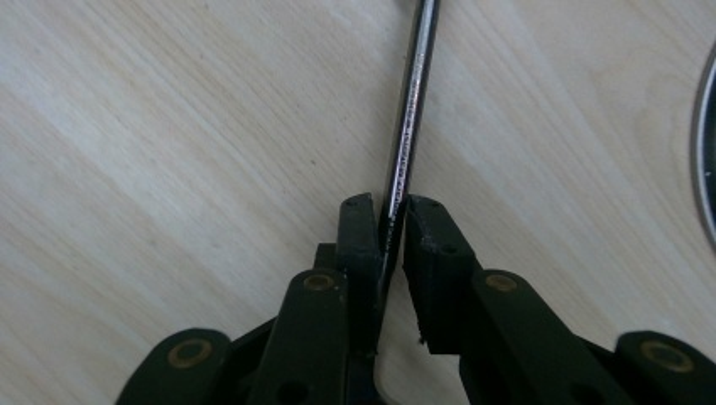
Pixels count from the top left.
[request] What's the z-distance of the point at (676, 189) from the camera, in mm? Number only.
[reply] 128
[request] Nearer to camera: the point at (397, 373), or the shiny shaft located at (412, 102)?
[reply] shiny shaft located at (412, 102)
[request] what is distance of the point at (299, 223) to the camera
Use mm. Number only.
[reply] 112
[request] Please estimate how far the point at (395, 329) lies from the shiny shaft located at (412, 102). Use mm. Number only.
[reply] 69
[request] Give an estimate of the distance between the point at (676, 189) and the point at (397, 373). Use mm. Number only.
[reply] 117
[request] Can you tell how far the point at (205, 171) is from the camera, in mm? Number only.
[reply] 108
